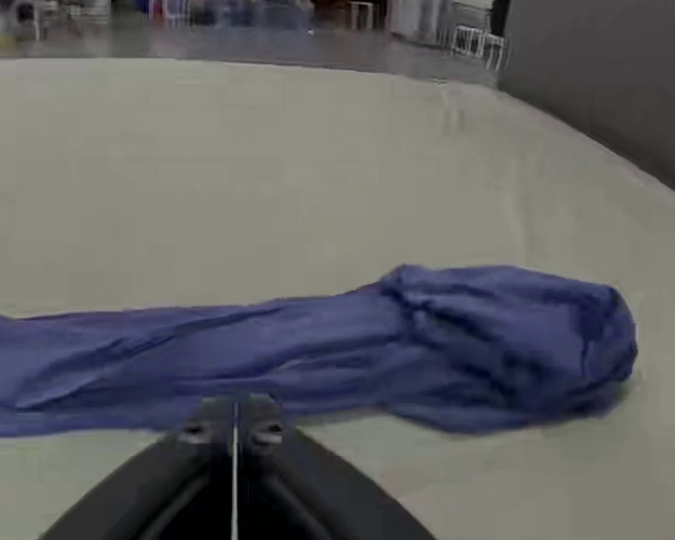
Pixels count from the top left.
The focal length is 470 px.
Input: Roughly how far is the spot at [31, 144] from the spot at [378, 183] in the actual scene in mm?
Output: I get 543 millimeters.
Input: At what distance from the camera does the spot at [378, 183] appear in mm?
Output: About 687 millimeters.
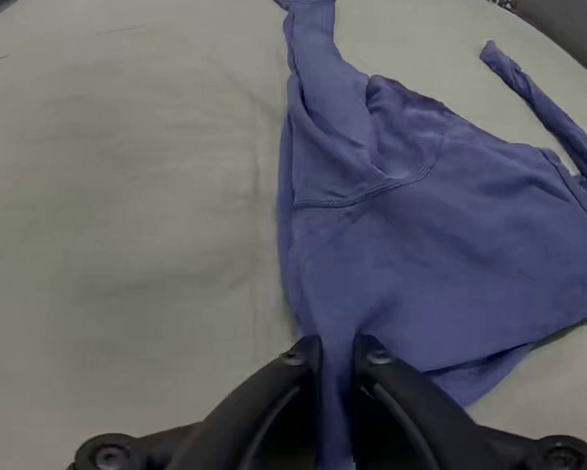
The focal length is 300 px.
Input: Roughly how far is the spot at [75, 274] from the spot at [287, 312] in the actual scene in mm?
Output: I get 117 millimeters.
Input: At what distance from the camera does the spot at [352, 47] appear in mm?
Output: About 303 millimeters.
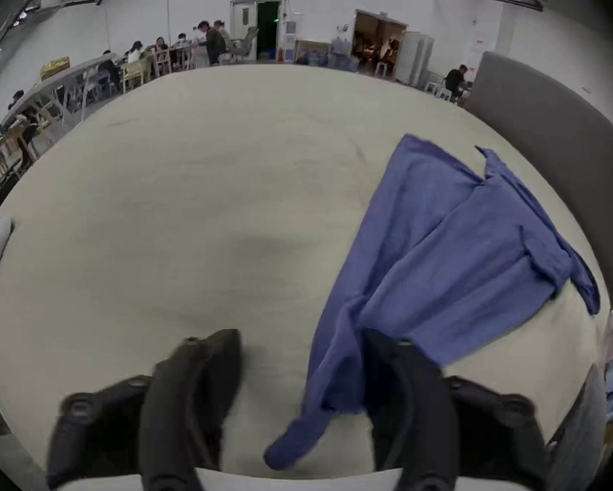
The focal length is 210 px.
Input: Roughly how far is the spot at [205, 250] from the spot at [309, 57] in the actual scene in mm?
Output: I get 6460 millimeters.
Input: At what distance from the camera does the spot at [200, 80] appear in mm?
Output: About 557 millimeters.
